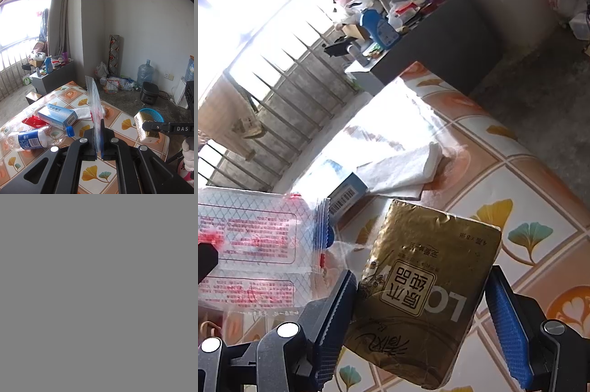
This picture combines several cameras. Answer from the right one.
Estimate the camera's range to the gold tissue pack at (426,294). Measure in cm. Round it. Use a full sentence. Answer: Along the camera's viewing axis, the gold tissue pack at (426,294) is 11 cm out.
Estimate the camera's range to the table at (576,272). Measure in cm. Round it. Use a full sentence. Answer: Along the camera's viewing axis, the table at (576,272) is 15 cm out.
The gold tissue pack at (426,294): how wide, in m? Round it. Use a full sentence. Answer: Edge to edge, the gold tissue pack at (426,294) spans 0.05 m.
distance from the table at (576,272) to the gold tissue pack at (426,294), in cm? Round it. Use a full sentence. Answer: The distance of the table at (576,272) from the gold tissue pack at (426,294) is about 10 cm.
